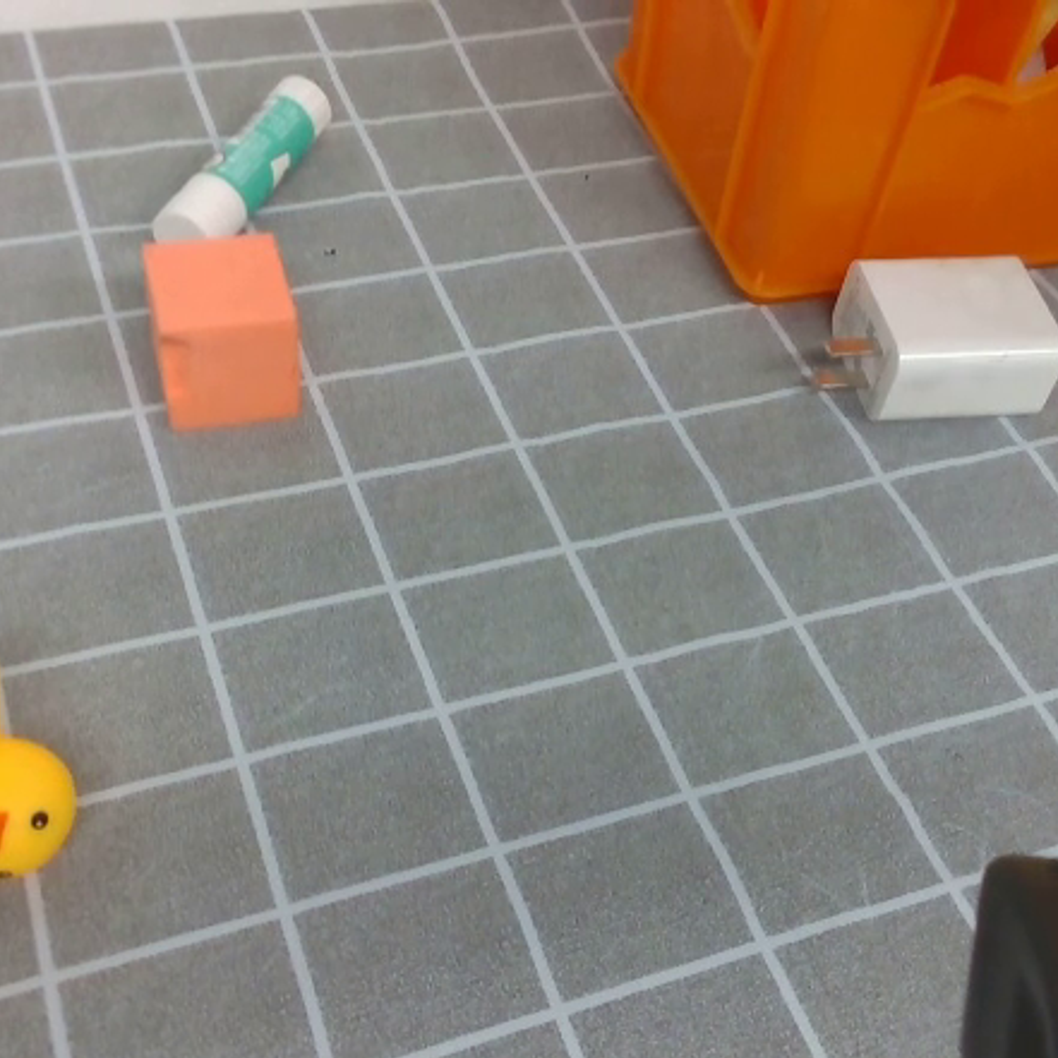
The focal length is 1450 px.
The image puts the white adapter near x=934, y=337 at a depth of 420 millimeters.
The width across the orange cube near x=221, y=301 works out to 36 millimeters.
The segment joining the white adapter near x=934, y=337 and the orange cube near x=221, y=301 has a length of 201 millimeters.
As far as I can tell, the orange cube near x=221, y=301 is 383 millimeters from the camera.
